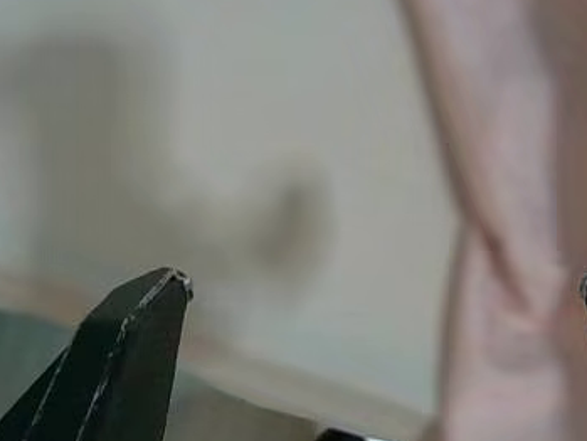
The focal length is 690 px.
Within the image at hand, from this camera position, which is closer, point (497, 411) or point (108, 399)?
point (108, 399)

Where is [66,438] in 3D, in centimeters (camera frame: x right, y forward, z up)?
(-2.3, 7.2, -2.2)

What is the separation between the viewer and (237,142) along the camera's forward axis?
233 mm

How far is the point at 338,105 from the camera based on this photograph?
24.0 centimetres

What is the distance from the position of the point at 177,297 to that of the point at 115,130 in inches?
4.35

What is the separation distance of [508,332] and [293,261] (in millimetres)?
77

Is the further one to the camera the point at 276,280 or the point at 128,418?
the point at 276,280

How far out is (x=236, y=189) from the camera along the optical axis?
0.23 meters

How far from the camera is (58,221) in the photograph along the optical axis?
225 millimetres

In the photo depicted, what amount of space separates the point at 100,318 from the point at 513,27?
19.8 cm

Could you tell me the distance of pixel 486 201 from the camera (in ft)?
0.76

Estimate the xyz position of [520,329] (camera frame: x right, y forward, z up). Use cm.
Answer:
(7.7, 22.8, -3.7)

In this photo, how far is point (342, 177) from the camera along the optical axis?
9.31 inches

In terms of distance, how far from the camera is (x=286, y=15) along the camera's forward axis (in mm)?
242

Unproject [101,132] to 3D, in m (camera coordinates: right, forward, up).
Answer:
(-0.062, 0.230, 0.029)

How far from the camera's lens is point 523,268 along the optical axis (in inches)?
9.11

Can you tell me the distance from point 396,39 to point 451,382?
0.400 ft

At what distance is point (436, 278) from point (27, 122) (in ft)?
0.47

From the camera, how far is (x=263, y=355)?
226 mm

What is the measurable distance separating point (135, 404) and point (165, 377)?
0.01 m

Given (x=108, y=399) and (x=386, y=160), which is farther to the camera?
(x=386, y=160)
